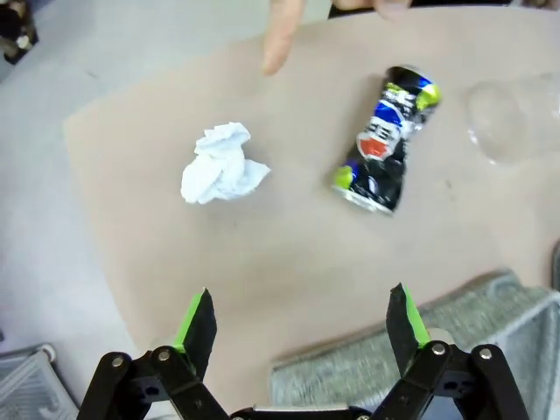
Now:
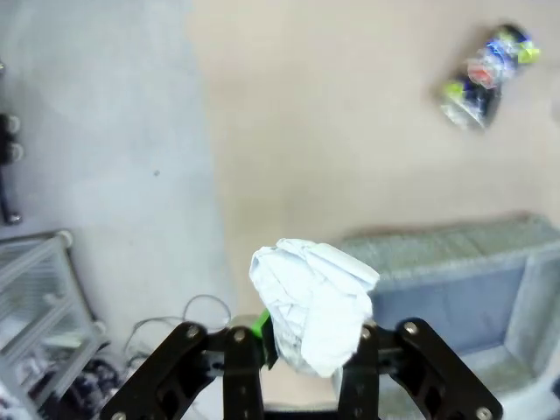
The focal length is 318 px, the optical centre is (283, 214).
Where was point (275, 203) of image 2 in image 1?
hidden
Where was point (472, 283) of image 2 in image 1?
hidden
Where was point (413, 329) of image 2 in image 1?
on the gripper
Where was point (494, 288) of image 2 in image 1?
hidden
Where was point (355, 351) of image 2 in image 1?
on the gripper
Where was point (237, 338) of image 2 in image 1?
on the gripper
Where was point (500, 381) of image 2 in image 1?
out of view
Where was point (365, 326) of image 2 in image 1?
on the gripper
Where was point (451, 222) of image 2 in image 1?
hidden
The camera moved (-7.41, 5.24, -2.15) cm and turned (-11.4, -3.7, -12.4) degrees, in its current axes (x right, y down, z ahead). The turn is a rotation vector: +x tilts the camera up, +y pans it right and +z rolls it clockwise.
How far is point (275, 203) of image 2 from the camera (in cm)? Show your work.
Same point in image 1: hidden, so can't triangulate
Estimated depth ≈ 30.1 cm
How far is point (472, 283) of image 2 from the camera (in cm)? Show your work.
Same point in image 1: hidden, so can't triangulate
Estimated depth ≈ 31.4 cm
